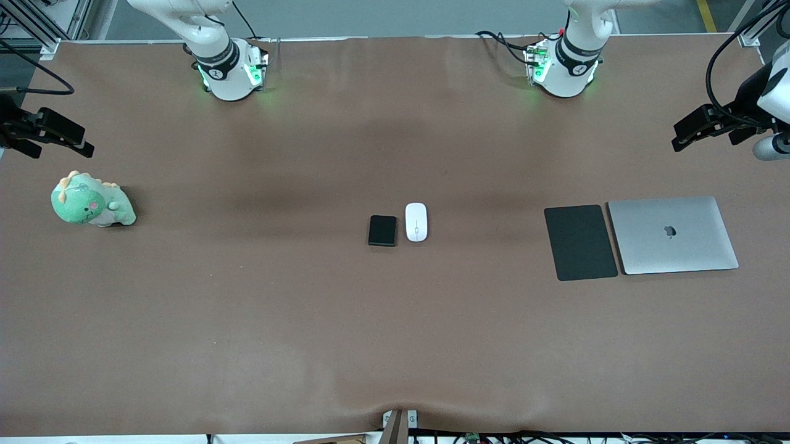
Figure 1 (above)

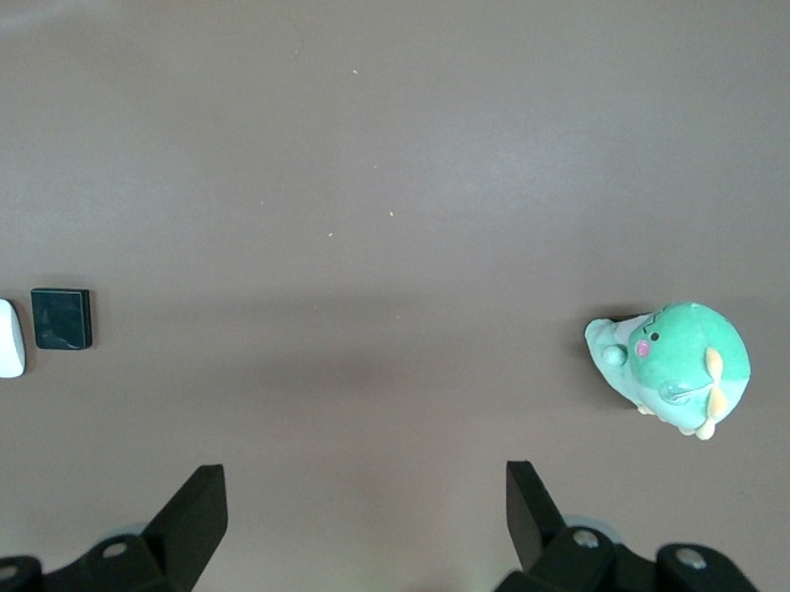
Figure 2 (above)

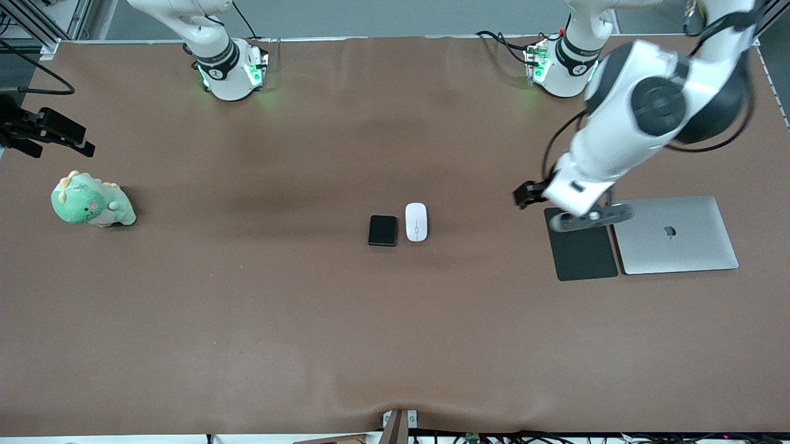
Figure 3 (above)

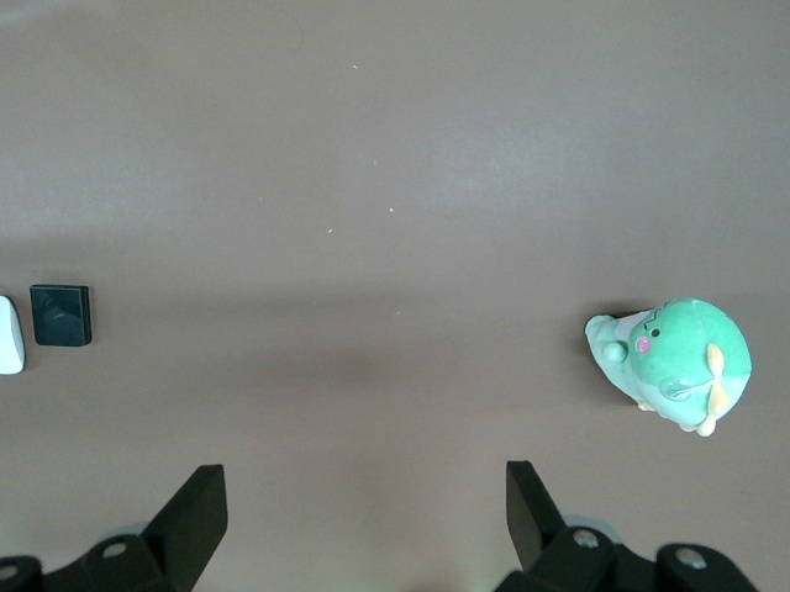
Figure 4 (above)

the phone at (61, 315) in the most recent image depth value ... 25.1in
